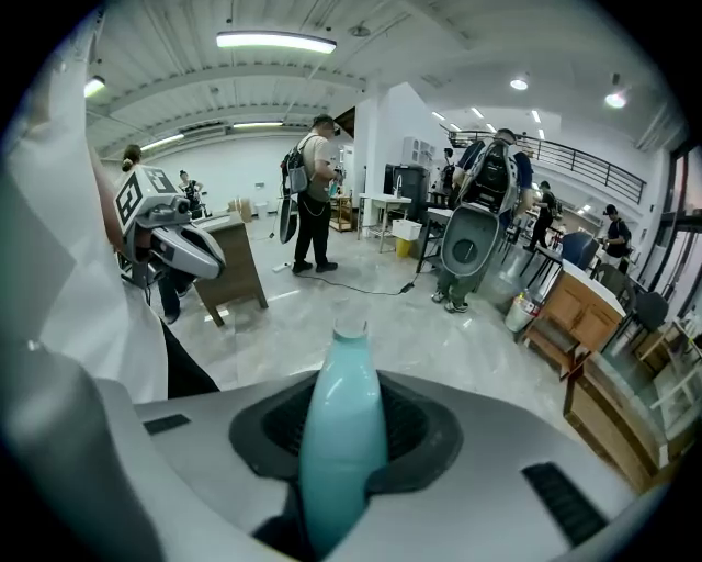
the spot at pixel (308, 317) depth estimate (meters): 1.35
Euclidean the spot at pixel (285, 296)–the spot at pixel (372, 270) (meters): 1.07
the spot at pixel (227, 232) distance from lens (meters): 0.92
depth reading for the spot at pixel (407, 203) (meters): 2.42
